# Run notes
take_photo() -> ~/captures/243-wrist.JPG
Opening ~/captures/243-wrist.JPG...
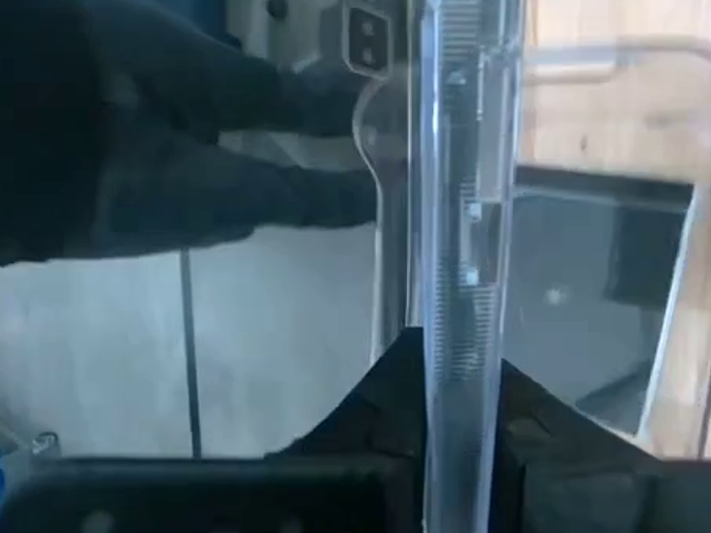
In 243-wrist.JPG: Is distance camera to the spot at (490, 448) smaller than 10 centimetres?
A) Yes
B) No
A)

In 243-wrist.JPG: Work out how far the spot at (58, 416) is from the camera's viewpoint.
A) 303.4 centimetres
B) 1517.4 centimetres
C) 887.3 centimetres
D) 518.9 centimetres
A)

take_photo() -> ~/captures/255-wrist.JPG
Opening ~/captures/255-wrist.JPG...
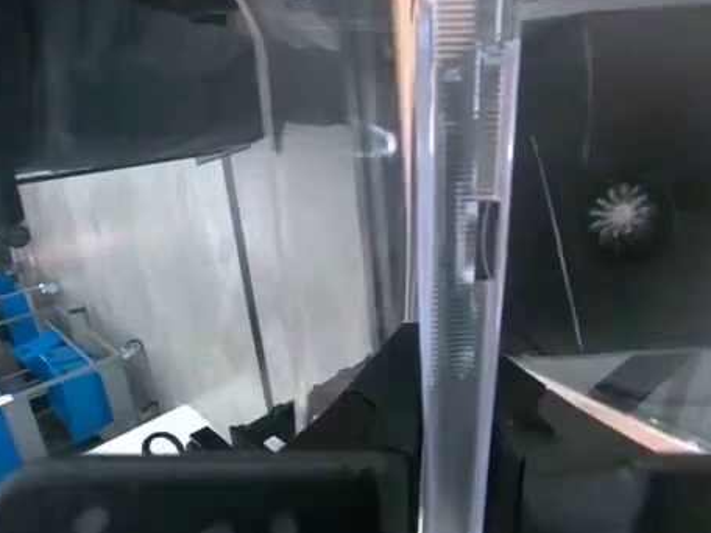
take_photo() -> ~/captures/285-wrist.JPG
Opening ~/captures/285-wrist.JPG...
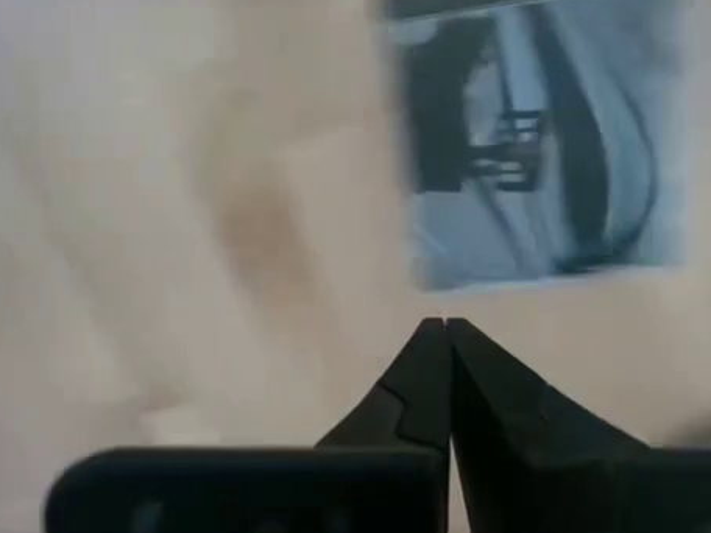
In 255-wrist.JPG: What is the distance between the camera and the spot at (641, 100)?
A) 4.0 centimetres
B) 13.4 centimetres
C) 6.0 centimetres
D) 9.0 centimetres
B)

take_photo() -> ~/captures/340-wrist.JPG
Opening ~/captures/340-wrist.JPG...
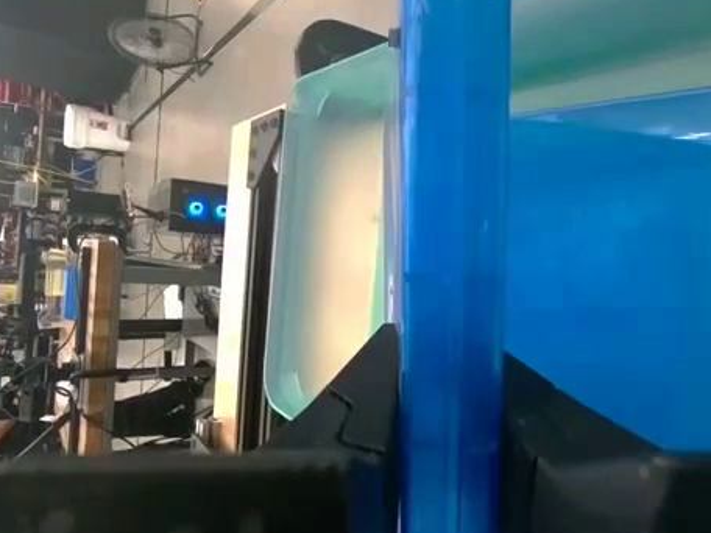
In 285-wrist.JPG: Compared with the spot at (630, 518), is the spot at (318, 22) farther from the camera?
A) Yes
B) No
A)

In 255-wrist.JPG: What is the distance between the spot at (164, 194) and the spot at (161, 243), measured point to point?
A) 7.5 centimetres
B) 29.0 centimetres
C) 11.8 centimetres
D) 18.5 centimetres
B)

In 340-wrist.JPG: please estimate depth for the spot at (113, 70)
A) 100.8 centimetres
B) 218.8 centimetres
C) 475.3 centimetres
C)

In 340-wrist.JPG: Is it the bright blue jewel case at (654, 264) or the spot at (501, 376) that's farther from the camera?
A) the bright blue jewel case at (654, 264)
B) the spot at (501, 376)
A)

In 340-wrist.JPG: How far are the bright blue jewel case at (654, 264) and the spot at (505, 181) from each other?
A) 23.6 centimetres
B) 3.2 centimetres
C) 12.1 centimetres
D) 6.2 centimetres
C)

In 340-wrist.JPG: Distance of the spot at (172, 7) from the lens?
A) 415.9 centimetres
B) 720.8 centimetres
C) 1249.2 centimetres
A)

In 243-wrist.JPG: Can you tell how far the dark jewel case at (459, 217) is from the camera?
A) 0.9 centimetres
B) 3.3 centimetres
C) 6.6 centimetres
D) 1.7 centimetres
C)

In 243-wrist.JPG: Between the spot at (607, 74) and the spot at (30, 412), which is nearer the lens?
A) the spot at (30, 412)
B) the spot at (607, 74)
B)

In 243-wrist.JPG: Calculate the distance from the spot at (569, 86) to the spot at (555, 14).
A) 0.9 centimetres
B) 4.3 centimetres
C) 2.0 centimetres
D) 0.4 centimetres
B)

